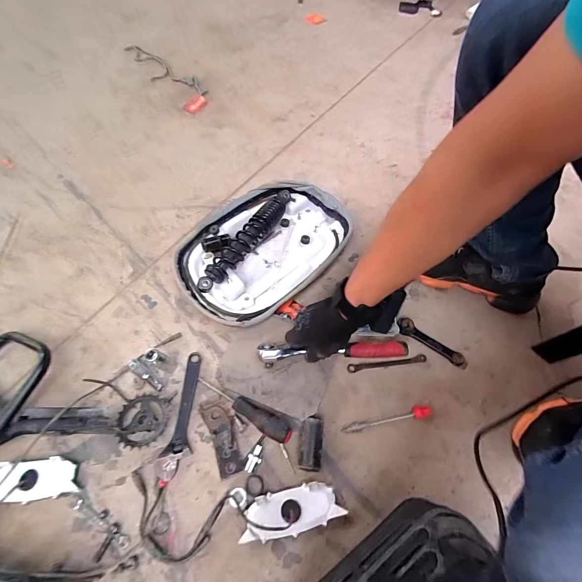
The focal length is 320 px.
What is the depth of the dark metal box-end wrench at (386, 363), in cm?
56.1
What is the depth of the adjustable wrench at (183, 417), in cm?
53.4
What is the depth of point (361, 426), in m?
0.51
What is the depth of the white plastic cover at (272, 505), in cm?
45.8
